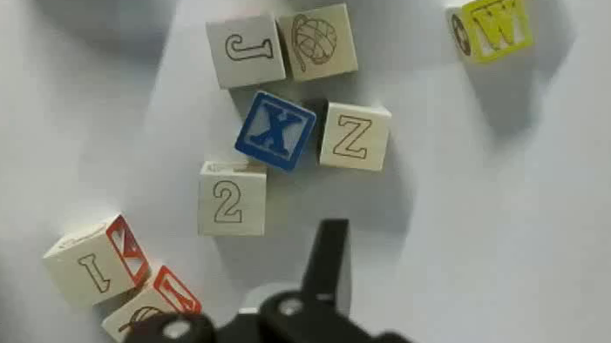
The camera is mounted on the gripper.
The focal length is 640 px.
viewer distance to the spot at pixel (586, 165)	13.2 inches
the spot at pixel (572, 5) depth value	12.5 inches
3D distance between the spot at pixel (586, 165) and the spot at pixel (47, 19)	11.0 inches
distant one of the spot at pixel (326, 143), the spot at pixel (524, 297)	the spot at pixel (524, 297)
